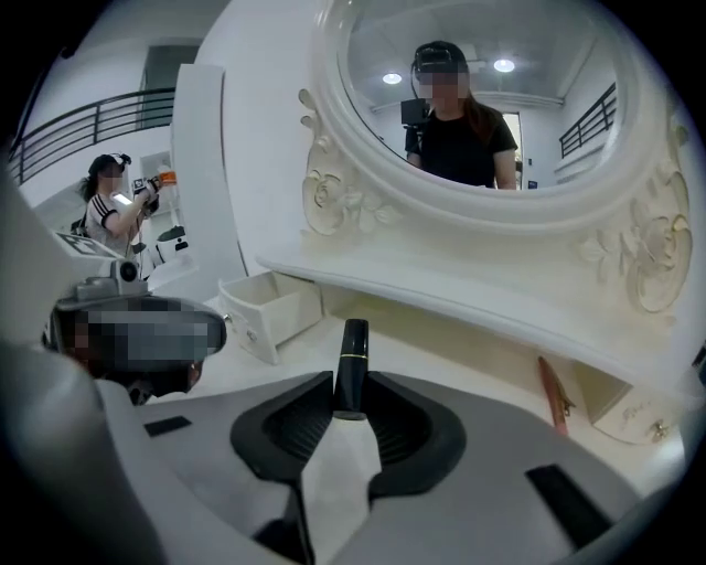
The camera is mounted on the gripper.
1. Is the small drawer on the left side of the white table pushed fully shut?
No, it's pulled open.
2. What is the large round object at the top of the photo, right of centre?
It is a mirror in a decorative white frame.
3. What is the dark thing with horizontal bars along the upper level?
A railing
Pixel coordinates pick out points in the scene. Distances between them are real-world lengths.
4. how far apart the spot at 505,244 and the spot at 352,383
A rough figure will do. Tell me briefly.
roughly 22cm
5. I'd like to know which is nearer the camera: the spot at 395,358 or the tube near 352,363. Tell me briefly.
Closer: the tube near 352,363
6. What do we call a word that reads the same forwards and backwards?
A word that reads the same in both directions is called a palindrome.
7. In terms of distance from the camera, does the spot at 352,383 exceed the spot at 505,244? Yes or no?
No
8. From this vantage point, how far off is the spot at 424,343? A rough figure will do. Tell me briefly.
20cm or so.
